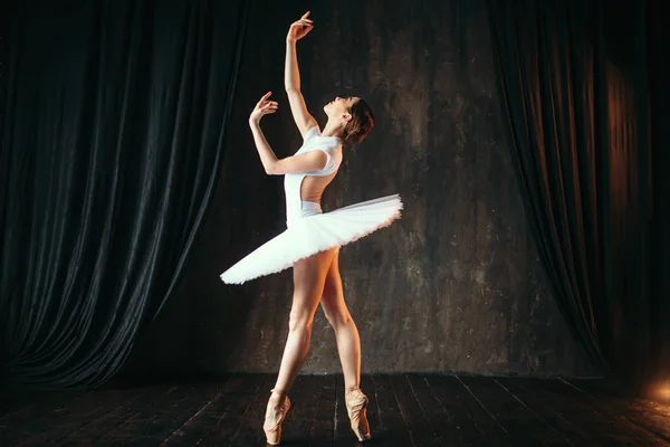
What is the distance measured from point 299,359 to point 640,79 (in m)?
2.78

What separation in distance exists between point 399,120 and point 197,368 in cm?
215

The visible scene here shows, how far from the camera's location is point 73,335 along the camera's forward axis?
12.1ft

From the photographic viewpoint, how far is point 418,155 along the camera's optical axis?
4293 millimetres

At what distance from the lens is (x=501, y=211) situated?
4270 mm

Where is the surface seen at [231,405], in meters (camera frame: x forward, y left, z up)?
(3.23, 0.53, -0.93)

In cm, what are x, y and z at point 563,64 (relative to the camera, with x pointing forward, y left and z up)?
(390, -142, 99)

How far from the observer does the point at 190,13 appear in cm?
378

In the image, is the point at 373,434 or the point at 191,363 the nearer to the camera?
the point at 373,434

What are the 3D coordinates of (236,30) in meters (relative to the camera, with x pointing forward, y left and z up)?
(3.71, 0.58, 1.14)

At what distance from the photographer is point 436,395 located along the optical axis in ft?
11.6

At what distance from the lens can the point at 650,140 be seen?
3828 mm

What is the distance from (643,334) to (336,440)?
219 cm

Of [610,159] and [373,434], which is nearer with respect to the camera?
[373,434]

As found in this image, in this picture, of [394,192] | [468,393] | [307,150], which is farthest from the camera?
[394,192]

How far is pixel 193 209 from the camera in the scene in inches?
144

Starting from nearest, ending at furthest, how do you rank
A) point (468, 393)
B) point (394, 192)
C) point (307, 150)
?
1. point (307, 150)
2. point (468, 393)
3. point (394, 192)

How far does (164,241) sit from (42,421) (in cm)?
117

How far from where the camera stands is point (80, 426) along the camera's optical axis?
2770 mm

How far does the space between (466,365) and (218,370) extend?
5.41 feet

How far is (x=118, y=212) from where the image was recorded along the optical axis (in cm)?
373

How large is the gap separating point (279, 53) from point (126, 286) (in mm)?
1870
